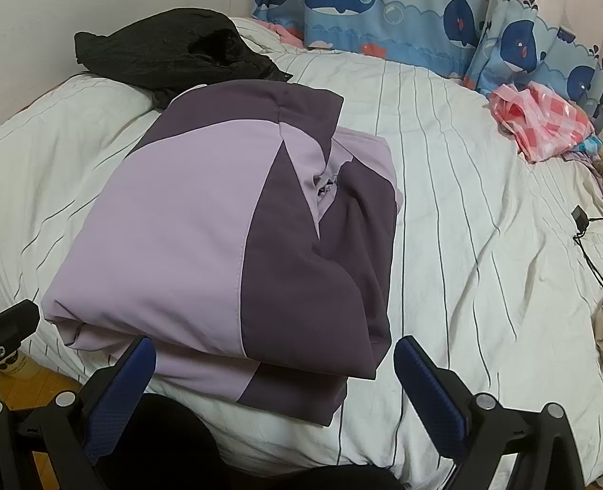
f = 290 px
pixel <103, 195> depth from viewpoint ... 217 mm
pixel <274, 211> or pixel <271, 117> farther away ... Pixel <271, 117>
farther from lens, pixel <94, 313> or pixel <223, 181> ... Pixel <223, 181>
